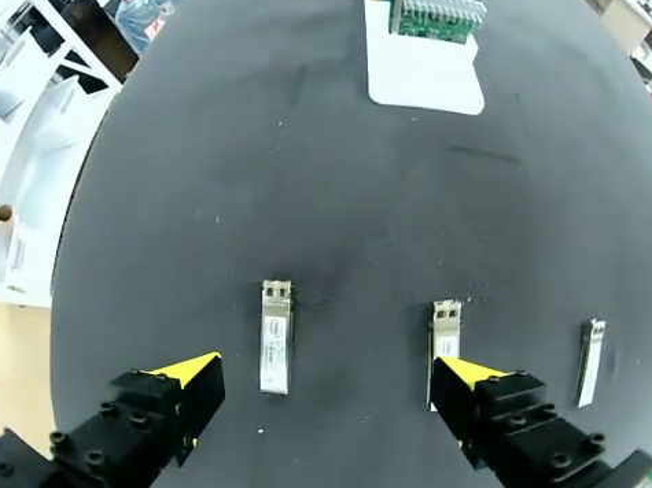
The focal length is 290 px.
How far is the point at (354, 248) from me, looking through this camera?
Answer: 5.9 in
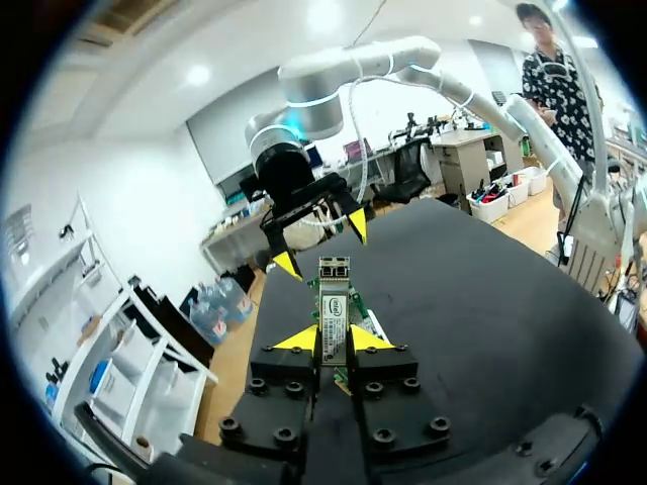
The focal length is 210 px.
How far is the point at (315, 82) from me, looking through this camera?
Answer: 10.9 in
